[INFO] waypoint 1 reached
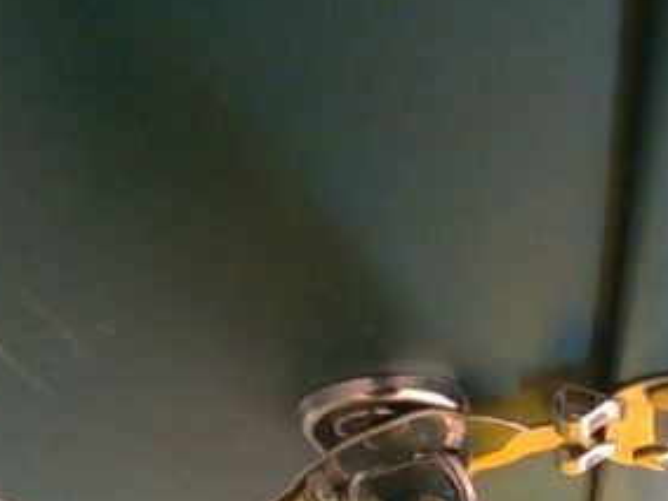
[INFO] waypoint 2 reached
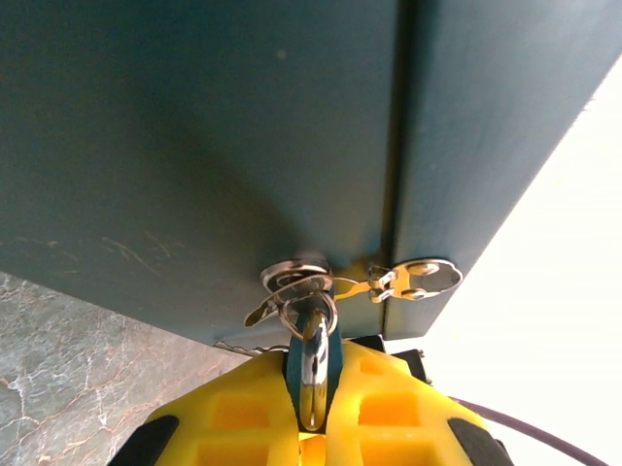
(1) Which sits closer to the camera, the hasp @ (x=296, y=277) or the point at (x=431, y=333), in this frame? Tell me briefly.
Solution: The hasp @ (x=296, y=277) is nearer the lens.
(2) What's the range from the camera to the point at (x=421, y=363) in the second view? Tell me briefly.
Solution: About 213 mm.
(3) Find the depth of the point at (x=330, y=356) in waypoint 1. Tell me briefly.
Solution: Somewhere near 71 mm.
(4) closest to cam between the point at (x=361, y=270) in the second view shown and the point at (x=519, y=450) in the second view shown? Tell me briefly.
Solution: The point at (x=361, y=270) in the second view shown is in front.
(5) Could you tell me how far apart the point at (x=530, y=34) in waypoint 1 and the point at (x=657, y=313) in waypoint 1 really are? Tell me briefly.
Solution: My estimate is 29 mm.
